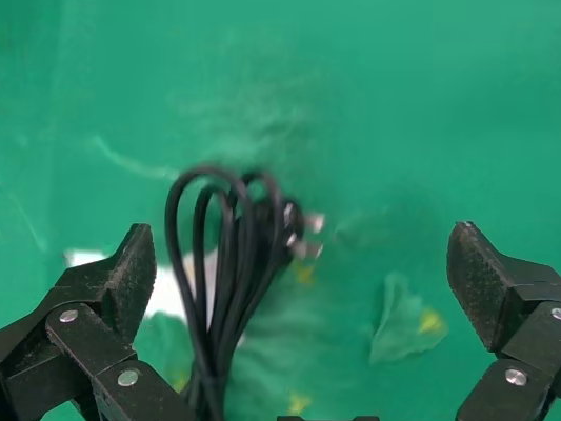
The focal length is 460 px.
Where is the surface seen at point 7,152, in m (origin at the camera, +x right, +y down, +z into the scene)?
(-0.156, -0.033, 0.258)

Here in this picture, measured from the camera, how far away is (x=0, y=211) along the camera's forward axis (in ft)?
0.849

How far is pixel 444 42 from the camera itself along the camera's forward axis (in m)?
0.233

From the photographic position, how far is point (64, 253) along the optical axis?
0.255m

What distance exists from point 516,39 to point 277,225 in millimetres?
151

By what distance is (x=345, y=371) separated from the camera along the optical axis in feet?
0.774

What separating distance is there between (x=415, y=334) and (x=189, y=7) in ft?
0.681

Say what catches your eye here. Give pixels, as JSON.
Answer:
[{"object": "thick black coiled power cord", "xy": [232, 260]}]

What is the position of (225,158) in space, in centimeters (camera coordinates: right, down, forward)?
(-2.9, -2.8, 24.4)

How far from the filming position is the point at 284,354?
0.787 ft

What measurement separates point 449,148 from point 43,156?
0.723 feet

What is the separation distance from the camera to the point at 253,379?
240 mm

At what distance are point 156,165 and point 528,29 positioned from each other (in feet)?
0.667

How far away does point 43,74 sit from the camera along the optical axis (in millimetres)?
255

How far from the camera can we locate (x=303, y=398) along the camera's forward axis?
23.8cm
